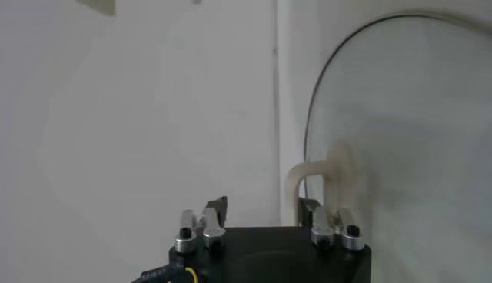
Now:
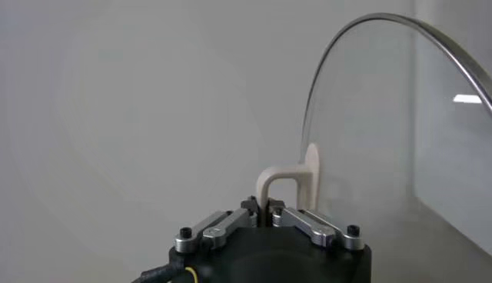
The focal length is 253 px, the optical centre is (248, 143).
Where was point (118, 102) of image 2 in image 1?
out of view
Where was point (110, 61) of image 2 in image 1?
out of view
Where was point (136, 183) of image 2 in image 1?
out of view
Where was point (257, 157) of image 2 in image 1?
[102, 184]
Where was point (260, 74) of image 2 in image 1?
[97, 83]
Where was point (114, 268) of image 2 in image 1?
out of view
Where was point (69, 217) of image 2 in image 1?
out of view
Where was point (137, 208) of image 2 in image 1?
out of view
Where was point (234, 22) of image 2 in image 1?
[52, 11]
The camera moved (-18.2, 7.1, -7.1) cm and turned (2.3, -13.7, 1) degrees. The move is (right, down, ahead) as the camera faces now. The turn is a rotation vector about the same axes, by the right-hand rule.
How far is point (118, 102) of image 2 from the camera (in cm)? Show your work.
Match in image 1: out of view, so can't triangulate
Estimated depth ≈ 60.9 cm
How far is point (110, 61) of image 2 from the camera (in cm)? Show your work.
Match in image 1: out of view, so can't triangulate
Estimated depth ≈ 58.8 cm
